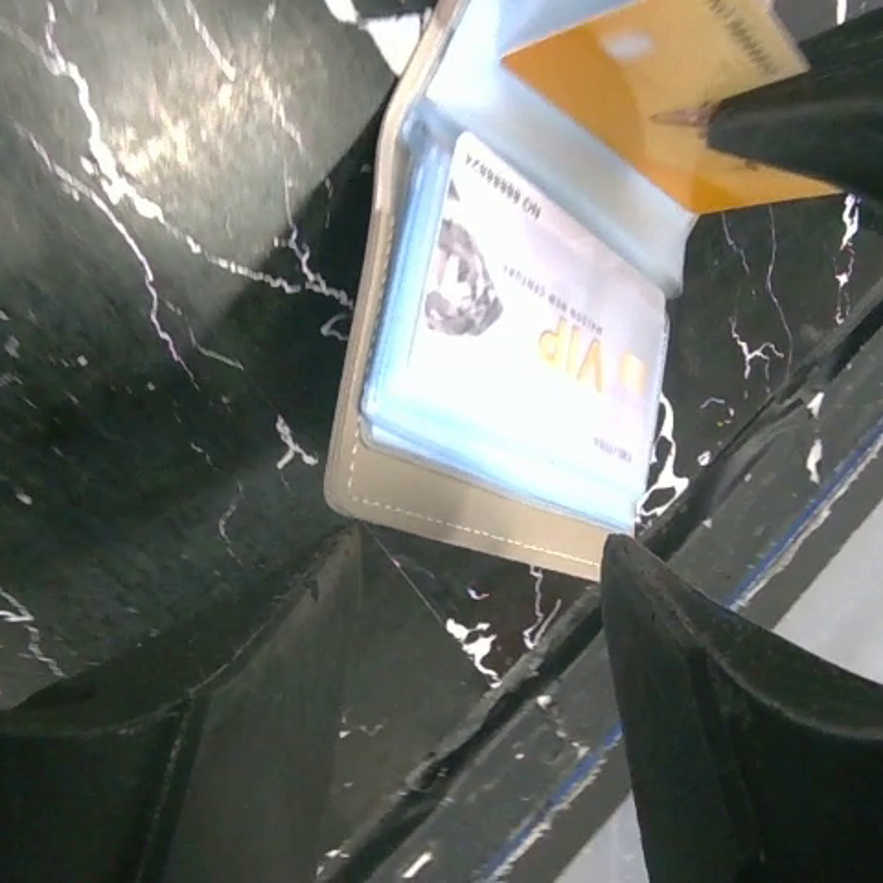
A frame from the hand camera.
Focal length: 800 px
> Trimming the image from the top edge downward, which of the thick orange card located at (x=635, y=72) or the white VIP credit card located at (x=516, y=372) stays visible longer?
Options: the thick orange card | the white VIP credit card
the white VIP credit card
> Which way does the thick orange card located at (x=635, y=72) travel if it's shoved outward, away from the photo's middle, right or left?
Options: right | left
right
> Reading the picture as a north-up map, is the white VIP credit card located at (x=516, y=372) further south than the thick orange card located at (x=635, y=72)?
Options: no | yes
yes
